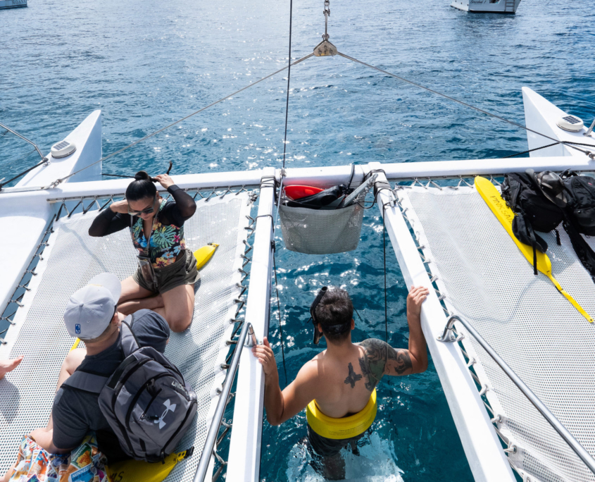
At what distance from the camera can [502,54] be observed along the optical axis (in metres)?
14.3

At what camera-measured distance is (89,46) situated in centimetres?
1797

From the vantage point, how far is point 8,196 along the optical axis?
3.82 meters

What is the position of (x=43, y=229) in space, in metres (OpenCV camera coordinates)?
(-2.46, -0.11, 3.56)

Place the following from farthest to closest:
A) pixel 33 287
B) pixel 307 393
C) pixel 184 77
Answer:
pixel 184 77 > pixel 33 287 > pixel 307 393

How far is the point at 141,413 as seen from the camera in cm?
173

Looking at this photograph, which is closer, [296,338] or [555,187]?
[555,187]

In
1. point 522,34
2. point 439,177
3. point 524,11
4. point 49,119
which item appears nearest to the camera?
point 439,177

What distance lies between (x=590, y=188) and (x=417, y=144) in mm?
5290

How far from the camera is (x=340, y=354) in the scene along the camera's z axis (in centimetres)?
210

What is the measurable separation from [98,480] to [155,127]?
9004mm

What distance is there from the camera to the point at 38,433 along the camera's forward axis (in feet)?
6.62

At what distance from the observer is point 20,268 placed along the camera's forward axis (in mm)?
3168

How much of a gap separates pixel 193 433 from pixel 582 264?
308 centimetres

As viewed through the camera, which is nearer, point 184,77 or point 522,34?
point 184,77

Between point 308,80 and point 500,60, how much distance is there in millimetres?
7375

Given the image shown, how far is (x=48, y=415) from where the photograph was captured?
2.24m

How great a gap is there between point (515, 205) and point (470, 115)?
7200mm

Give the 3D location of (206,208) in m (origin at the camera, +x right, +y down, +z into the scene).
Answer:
(-0.90, -0.32, 3.65)

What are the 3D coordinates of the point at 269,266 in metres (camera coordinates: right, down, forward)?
(-0.21, 0.19, 2.75)

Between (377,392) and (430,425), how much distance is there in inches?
19.6

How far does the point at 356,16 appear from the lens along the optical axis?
23047 mm

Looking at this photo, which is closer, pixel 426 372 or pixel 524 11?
pixel 426 372
